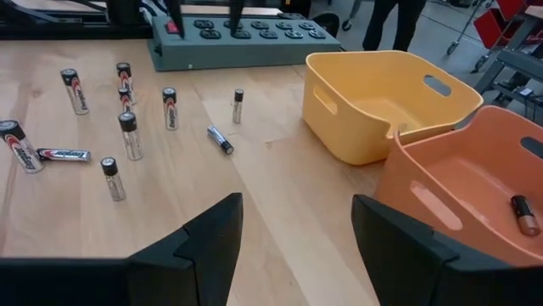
**Question:** To approach the orange bin @ (455, 174), should a gripper at the image's centre head right or left in the picture?
a. left b. right
**Answer:** b

**Question:** If the wrist turned the camera toward the yellow bin @ (372, 96), would it be turning left or right?
a. left b. right
**Answer:** b

